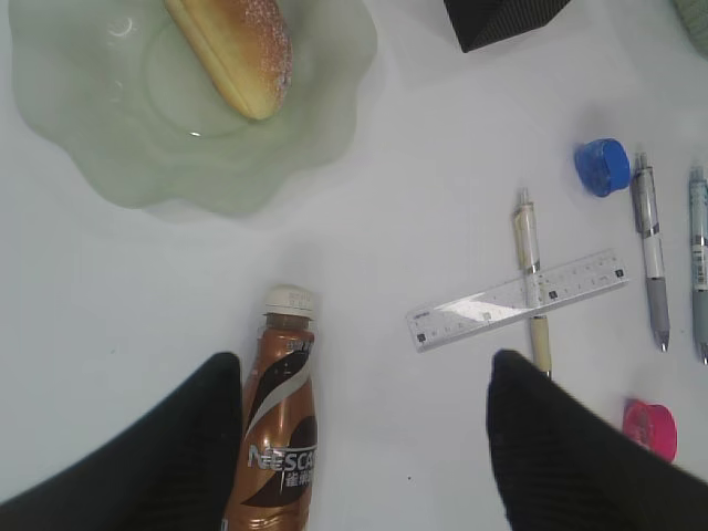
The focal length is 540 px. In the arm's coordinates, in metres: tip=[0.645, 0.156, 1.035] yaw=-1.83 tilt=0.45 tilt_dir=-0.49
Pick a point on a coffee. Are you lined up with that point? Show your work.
Coffee: pixel (279, 433)
Where the gripper would land: (317, 316)
Offset right in the image ≈ -0.024 m
Offset up in the image ≈ -0.066 m
Image right, in the arm's axes = (cos(yaw), sin(yaw)) = (cos(-1.83), sin(-1.83)) = (-0.256, -0.967)
Image up, in the arm's axes = (-sin(yaw), cos(yaw)) = (0.967, -0.256)
Move = offset right × image right + offset up × image up = -0.024 × (-0.256, -0.967) + (-0.066) × (0.967, -0.256) = (-0.058, 0.040) m
Goal = tip + move = (0.645, 0.156) + (-0.058, 0.040) = (0.587, 0.196) m
Length of the move = √((-0.058)² + 0.040²) = 0.070 m
Lined up (within 0.02 m)? 0.070 ≥ 0.02, so no
